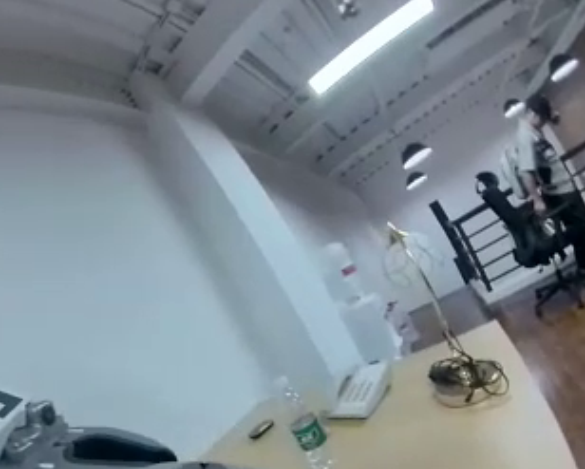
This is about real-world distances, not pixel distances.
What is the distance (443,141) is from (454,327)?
3891 millimetres

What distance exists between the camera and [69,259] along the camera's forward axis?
848mm

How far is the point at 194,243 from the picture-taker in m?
1.481

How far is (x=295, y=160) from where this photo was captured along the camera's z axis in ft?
14.379

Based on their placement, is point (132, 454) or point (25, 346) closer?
point (132, 454)

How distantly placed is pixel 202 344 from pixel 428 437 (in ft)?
3.070

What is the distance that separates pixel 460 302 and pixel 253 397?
147.03 inches

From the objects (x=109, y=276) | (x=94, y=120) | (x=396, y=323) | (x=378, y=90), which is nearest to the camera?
(x=109, y=276)

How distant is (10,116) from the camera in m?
0.996

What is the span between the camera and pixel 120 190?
1282 millimetres

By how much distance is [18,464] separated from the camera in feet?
0.297

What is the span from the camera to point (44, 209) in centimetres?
87.8

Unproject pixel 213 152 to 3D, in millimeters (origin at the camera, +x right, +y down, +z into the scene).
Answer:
(-455, -512, 1758)

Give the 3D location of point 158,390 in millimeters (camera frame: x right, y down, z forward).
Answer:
(-456, 534, 820)

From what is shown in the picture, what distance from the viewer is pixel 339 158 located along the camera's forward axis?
5.226m

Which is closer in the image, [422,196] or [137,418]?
[137,418]

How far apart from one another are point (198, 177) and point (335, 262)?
110.2cm

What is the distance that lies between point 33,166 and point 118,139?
0.630 m

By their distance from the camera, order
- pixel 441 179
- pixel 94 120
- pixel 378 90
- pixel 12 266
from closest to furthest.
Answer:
pixel 12 266, pixel 94 120, pixel 378 90, pixel 441 179

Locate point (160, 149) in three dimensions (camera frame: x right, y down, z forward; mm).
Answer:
(-775, -566, 1697)

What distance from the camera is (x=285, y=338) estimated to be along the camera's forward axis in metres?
1.420

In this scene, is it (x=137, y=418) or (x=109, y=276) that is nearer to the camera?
(x=137, y=418)

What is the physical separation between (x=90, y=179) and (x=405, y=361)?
150.0 centimetres
